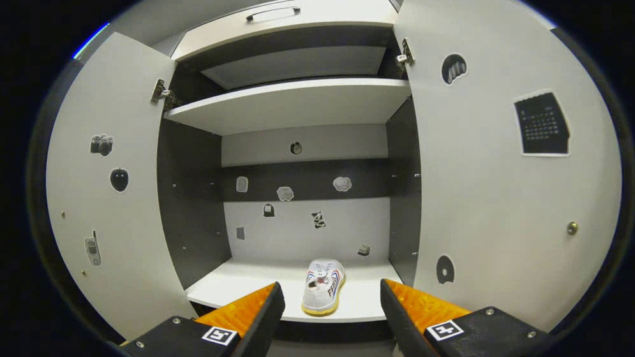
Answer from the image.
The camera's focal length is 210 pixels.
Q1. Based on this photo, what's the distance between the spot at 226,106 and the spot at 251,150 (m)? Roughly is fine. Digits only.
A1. 0.25

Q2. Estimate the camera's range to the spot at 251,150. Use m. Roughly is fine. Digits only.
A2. 0.60

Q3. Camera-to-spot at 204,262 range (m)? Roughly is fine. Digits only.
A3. 0.45

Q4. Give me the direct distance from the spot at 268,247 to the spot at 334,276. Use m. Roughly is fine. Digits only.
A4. 0.27

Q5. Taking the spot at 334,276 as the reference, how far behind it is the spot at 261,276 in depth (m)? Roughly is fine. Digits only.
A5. 0.08

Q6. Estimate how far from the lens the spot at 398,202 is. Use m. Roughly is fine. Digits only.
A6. 0.46

